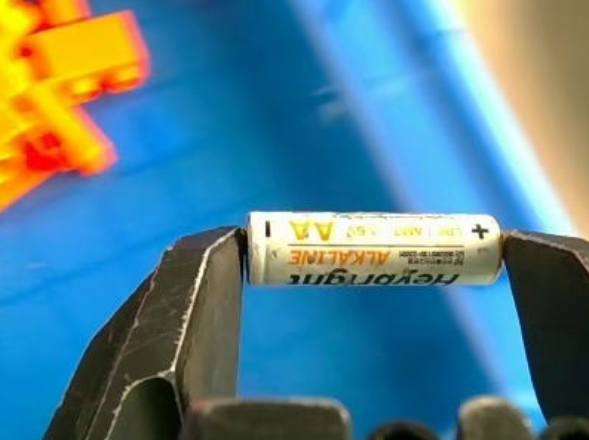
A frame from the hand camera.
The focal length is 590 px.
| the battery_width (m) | 0.013 |
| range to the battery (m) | 0.105 |
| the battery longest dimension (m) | 0.046 |
